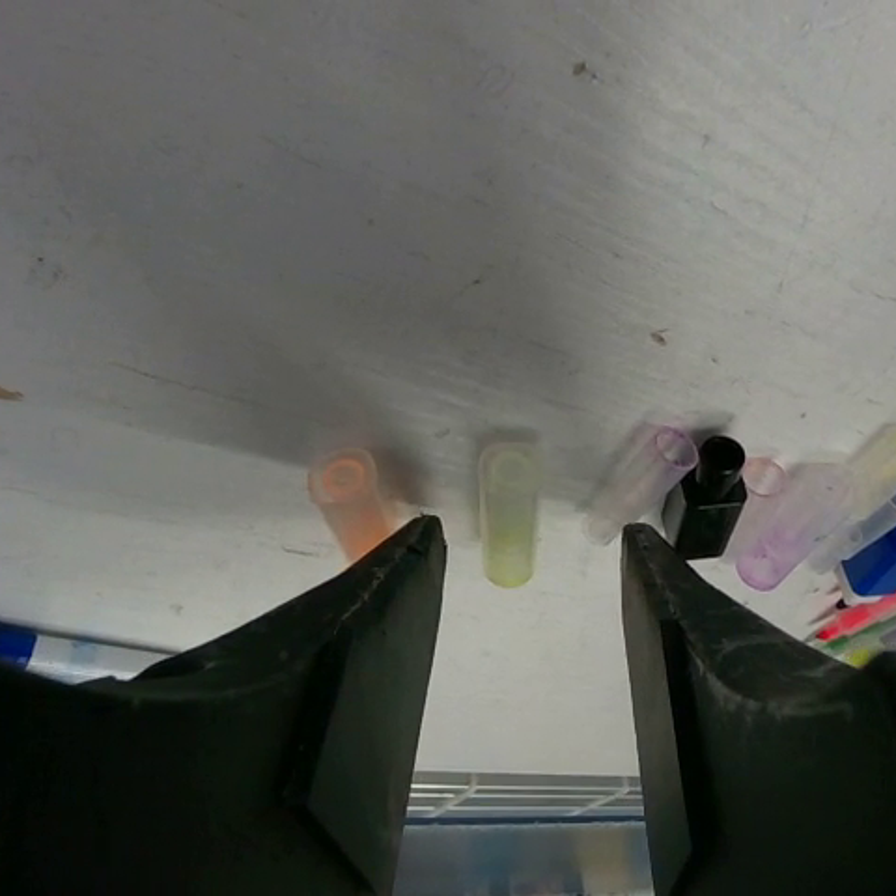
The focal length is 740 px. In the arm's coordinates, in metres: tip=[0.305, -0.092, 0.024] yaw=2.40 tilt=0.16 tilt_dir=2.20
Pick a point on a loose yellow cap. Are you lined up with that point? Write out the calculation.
Loose yellow cap: at (508, 508)
Spot straight below the gripper: (523, 501)
Offset right in the picture: about -0.003 m
Offset up in the picture: about -0.001 m
Picture right, in the arm's axes = (cos(yaw), sin(yaw)) = (cos(2.40), sin(2.40)) = (-0.737, 0.675)
Picture up, in the arm's axes = (-sin(yaw), cos(yaw)) = (-0.675, -0.737)
Move = offset right * picture right + offset up * picture up = -0.003 * (-0.737, 0.675) + (-0.001) * (-0.675, -0.737) = (0.003, -0.001) m
Goal = tip + move = (0.305, -0.092) + (0.003, -0.001) = (0.308, -0.093) m
Distance to move = sqrt(0.003^2 + (-0.001)^2) = 0.003 m
Lined up (within 0.02 m)? 0.003 < 0.02, so yes
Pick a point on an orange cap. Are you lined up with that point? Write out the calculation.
Orange cap: at (346, 490)
Spot straight below the gripper: (523, 501)
Offset right in the picture: about -0.032 m
Offset up in the picture: about 0.018 m
Picture right, in the arm's axes = (cos(yaw), sin(yaw)) = (cos(2.40), sin(2.40)) = (-0.737, 0.675)
Picture up, in the arm's axes = (-sin(yaw), cos(yaw)) = (-0.675, -0.737)
Move = offset right * picture right + offset up * picture up = -0.032 * (-0.737, 0.675) + 0.018 * (-0.675, -0.737) = (0.011, -0.035) m
Goal = tip + move = (0.305, -0.092) + (0.011, -0.035) = (0.316, -0.127) m
Distance to move = sqrt(0.011^2 + (-0.035)^2) = 0.037 m
Lined up (within 0.02 m)? 0.037 >= 0.02, so no
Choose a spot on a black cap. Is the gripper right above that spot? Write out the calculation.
Black cap: at (710, 495)
Spot straight below the gripper: (523, 501)
Offset right in the picture: about 0.037 m
Offset up in the picture: about 0.007 m
Picture right, in the arm's axes = (cos(yaw), sin(yaw)) = (cos(2.40), sin(2.40)) = (-0.737, 0.675)
Picture up, in the arm's axes = (-sin(yaw), cos(yaw)) = (-0.675, -0.737)
Move = offset right * picture right + offset up * picture up = 0.037 * (-0.737, 0.675) + 0.007 * (-0.675, -0.737) = (-0.032, 0.020) m
Goal = tip + move = (0.305, -0.092) + (-0.032, 0.020) = (0.273, -0.072) m
Distance to move = sqrt((-0.032)^2 + 0.020^2) = 0.038 m
Lined up (within 0.02 m)? 0.038 >= 0.02, so no
